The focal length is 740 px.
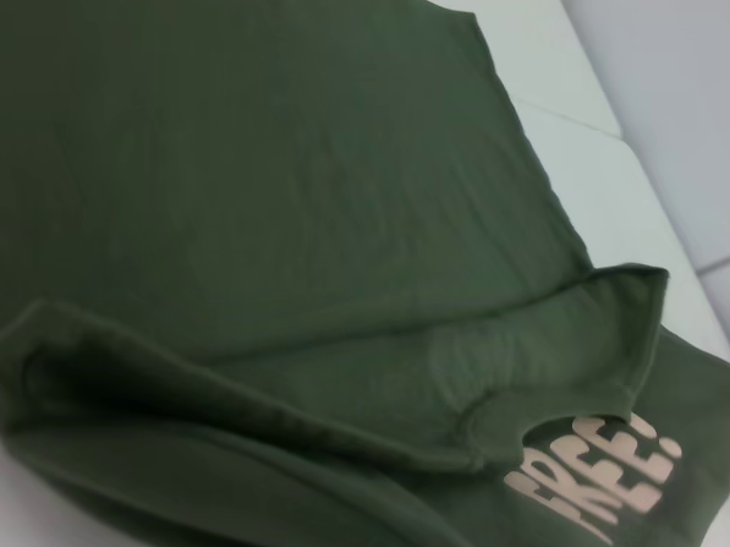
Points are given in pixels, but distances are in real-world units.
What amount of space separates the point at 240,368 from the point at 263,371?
1.2cm

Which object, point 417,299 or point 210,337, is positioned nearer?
point 210,337

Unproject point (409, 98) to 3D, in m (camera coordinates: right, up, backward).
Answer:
(0.029, 0.117, -0.499)

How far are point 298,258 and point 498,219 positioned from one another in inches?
8.15

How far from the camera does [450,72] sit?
56.8cm

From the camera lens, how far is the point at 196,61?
352 mm

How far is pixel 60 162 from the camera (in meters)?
0.27

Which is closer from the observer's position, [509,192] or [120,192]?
[120,192]

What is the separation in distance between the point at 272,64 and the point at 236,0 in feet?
0.13

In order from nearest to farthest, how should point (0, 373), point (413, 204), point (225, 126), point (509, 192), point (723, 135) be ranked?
point (0, 373) < point (225, 126) < point (413, 204) < point (509, 192) < point (723, 135)

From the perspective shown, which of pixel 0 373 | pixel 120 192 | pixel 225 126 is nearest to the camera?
pixel 0 373

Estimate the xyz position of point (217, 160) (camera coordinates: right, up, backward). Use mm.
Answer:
(-66, 50, -332)

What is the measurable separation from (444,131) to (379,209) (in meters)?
0.13

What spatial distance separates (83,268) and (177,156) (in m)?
0.08

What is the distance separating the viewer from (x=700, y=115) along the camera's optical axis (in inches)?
33.10

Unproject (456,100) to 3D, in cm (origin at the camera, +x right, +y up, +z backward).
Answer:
(6.8, 12.8, -55.4)

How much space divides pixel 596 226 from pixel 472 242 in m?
0.26

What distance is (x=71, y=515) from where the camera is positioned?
222mm

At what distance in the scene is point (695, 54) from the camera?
2.755 ft

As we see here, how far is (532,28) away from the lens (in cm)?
80.2

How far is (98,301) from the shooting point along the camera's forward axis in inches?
10.07

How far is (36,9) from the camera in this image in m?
0.30

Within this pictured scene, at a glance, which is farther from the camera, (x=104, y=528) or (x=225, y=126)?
(x=225, y=126)
